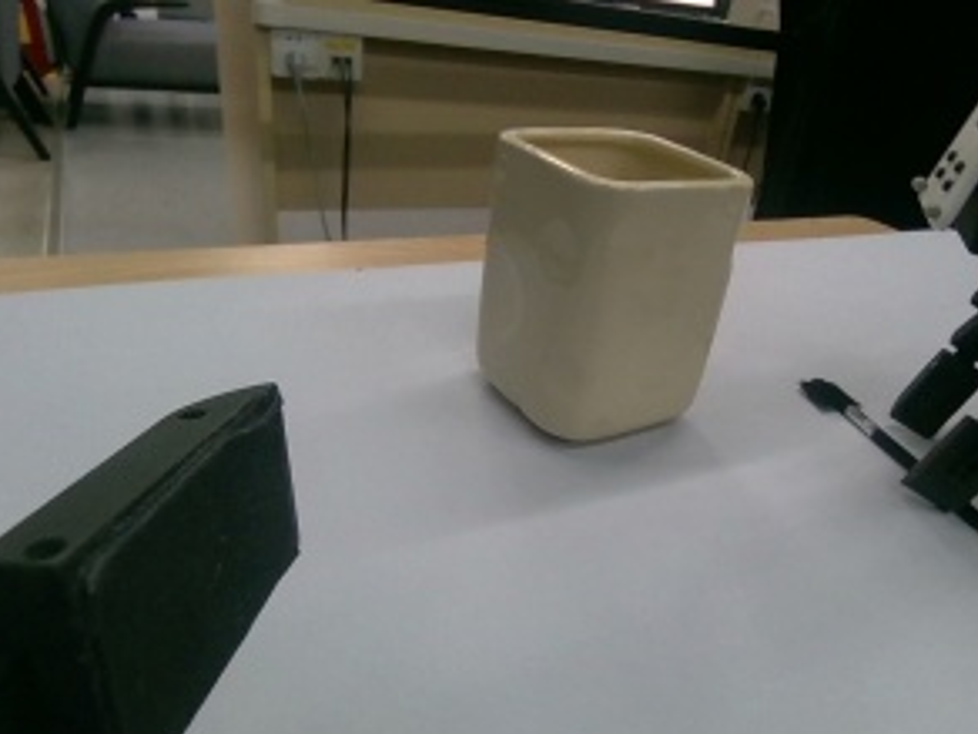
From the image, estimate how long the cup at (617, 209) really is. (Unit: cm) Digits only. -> 13.6
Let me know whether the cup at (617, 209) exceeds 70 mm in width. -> yes
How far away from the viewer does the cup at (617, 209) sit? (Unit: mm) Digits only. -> 241
